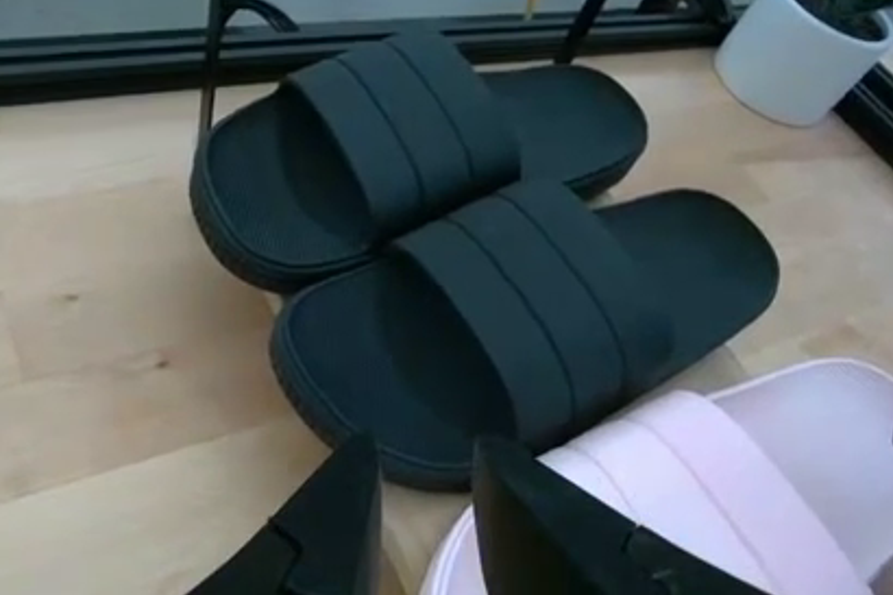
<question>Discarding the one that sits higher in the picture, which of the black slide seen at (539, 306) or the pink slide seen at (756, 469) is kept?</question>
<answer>The pink slide</answer>
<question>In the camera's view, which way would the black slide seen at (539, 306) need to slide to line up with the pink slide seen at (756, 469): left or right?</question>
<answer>Right</answer>
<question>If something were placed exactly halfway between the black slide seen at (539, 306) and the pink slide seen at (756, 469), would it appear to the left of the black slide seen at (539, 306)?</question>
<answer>No</answer>
